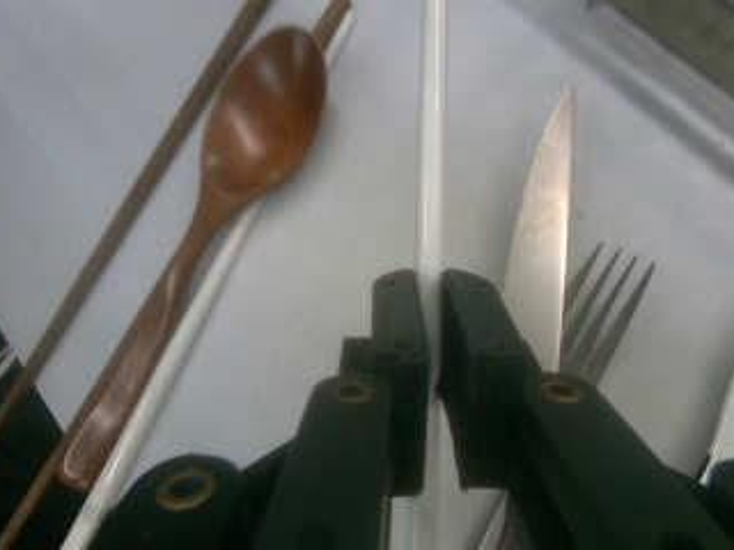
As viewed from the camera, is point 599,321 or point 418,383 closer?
point 418,383

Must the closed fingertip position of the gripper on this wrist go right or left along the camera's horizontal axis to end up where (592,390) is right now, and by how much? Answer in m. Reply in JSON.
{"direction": "right", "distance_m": 0.018}

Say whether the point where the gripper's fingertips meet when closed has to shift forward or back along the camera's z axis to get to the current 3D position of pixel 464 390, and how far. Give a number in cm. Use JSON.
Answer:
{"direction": "back", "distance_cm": 3.8}

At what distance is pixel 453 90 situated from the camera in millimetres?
194

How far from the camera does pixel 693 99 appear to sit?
17.6cm

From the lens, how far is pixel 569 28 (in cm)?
19.1

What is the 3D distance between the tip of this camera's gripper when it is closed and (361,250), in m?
0.078

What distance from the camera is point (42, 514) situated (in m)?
0.185

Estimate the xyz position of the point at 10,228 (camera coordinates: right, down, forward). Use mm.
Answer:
(-151, -20, 216)

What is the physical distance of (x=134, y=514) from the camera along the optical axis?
5.1cm

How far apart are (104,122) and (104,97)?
0.040ft

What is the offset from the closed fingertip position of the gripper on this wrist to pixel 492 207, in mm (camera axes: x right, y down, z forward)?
(33, -31, 70)

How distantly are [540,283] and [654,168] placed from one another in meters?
0.065

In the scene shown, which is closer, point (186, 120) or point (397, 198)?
point (397, 198)

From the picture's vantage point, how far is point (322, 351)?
0.181 metres

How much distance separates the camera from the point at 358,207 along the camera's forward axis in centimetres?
19.1

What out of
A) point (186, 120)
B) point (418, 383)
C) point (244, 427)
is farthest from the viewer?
point (186, 120)

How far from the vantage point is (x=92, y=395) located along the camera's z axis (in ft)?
0.623

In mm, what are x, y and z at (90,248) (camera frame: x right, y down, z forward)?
(-113, -11, 207)

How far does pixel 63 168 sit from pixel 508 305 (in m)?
0.193

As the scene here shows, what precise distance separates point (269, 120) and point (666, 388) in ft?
0.538

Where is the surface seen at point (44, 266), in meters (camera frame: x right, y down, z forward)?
(-0.132, -0.003, 0.209)

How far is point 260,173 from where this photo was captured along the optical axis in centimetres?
18.3

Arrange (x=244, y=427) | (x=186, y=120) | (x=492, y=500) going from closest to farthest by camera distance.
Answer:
(x=492, y=500)
(x=244, y=427)
(x=186, y=120)

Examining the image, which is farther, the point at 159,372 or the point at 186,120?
the point at 186,120

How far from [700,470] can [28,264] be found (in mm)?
259

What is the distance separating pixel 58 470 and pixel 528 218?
187 millimetres
